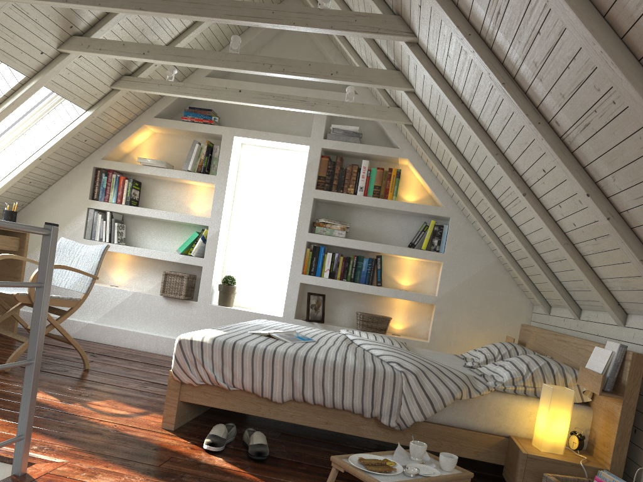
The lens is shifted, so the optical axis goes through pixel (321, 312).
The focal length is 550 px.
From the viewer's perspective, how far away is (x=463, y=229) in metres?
4.06

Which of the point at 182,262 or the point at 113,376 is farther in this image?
the point at 182,262

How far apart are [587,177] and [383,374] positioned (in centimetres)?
106

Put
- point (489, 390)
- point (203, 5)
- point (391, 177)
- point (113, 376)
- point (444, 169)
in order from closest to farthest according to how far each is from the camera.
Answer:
point (489, 390) < point (203, 5) < point (113, 376) < point (444, 169) < point (391, 177)

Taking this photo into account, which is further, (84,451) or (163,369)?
(163,369)

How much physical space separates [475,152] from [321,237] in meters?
1.67

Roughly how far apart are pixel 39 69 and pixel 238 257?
6.29 ft

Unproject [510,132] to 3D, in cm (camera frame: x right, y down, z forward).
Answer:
(73, -70, 215)

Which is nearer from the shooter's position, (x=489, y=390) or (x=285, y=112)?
(x=489, y=390)

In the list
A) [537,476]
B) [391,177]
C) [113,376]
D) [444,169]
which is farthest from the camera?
[391,177]

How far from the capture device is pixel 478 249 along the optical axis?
13.3 ft

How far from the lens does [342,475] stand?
7.51ft

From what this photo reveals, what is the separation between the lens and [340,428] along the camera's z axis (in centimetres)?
241

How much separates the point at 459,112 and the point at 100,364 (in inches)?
106

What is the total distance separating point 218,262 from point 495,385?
2697 millimetres

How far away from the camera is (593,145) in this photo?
1.63 m

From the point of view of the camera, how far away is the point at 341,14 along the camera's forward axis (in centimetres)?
242

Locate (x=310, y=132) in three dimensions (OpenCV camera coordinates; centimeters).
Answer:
(-9, -143, 440)

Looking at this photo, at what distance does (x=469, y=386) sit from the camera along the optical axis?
2260 mm

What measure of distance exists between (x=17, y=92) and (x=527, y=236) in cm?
311

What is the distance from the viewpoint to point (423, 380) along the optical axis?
2.27 m

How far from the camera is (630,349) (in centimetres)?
225

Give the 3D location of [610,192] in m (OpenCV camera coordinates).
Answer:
(0.90, -0.38, 1.73)
